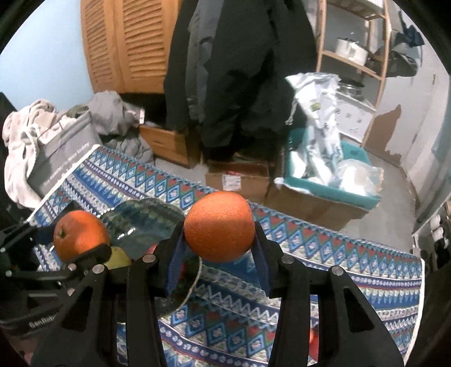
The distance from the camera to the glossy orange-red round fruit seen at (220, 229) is 9.1 cm.
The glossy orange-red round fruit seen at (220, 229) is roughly 4.1 cm across.
